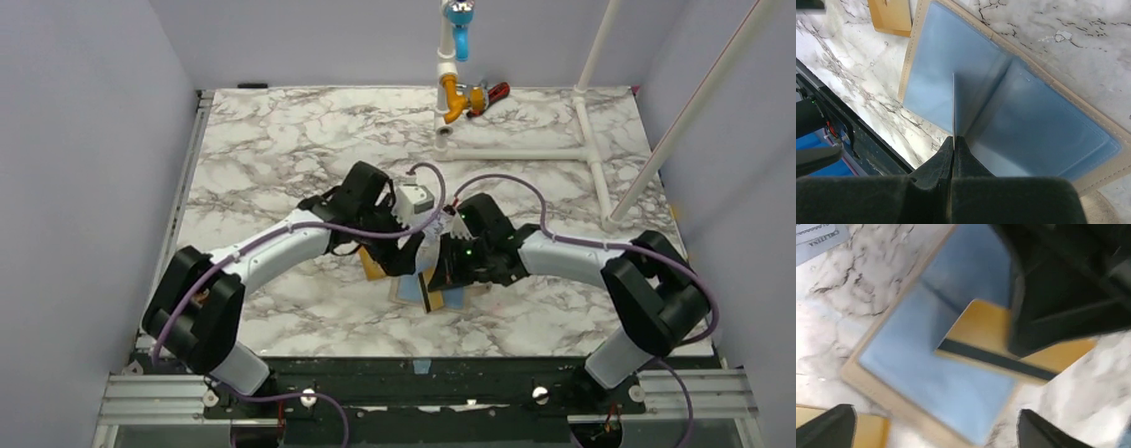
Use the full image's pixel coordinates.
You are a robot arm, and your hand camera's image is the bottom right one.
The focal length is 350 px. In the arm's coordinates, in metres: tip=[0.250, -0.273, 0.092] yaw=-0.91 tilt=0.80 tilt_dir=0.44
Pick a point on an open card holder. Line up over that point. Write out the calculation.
Open card holder: pixel (928, 349)
Where the gripper would land: (911, 393)
Gap right in the image ~ 0.011 m
Gap up in the image ~ 0.028 m
Image right, in the arm's axes = (cos(yaw), sin(yaw)) = (cos(-0.91), sin(-0.91)) = (0.614, -0.790)
Image up, in the arm's axes = (-sin(yaw), cos(yaw)) = (0.790, 0.614)
Move = gap right * image right + gap up * image up = 0.011 * (0.614, -0.790) + 0.028 * (0.790, 0.614) = (0.029, 0.009) m
Target = tip + move = (0.250, -0.273) + (0.029, 0.009) = (0.279, -0.264) m
Distance to move = sqrt(0.029**2 + 0.009**2) = 0.030 m
Lined up before the move (within 0.02 m)? 0.030 >= 0.02, so no
